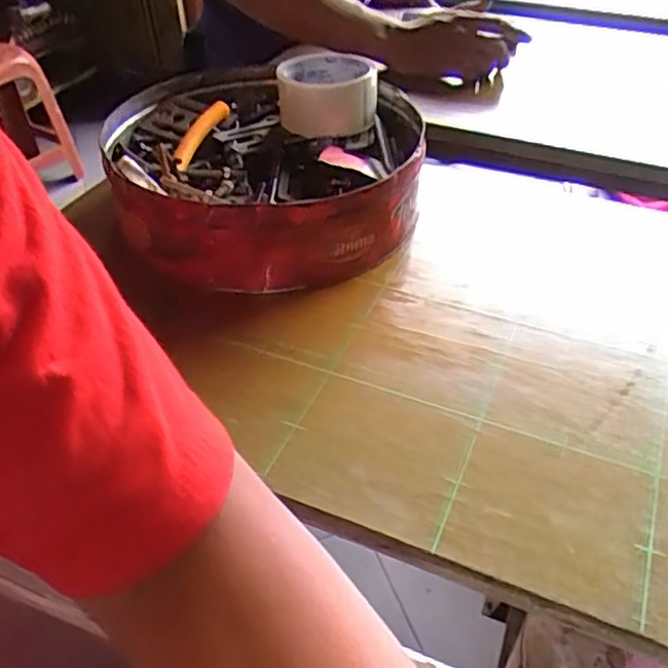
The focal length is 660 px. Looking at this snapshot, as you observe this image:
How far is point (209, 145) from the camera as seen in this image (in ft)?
1.897

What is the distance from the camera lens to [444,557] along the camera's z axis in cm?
33.8

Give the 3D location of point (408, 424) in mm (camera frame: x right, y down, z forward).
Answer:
(46, 56, 406)

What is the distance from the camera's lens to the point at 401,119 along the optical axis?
0.587 m

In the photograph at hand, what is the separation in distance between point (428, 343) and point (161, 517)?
10.61 inches

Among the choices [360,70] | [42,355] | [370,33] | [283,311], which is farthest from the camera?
[370,33]

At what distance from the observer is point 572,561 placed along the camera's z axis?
336 mm

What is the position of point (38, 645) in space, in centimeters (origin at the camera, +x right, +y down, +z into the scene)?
(-13.7, 14.4, 30.7)

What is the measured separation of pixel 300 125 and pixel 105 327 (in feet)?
1.366

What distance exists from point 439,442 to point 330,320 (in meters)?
0.127

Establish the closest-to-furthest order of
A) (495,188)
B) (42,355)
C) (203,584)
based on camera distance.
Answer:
(42,355) → (203,584) → (495,188)

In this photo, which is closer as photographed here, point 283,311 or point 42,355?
point 42,355

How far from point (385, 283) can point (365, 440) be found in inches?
5.83

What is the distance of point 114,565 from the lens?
0.224 m

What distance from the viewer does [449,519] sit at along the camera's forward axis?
354 millimetres

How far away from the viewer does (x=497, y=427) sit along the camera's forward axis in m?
0.405

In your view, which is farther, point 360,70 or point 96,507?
point 360,70

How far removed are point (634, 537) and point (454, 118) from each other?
575 millimetres

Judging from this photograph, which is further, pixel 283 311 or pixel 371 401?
pixel 283 311

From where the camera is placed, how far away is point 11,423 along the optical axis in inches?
7.95

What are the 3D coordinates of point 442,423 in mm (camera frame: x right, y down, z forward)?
(66, 55, 407)

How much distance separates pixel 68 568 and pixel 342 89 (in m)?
0.459

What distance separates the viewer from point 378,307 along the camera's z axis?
48.4 centimetres
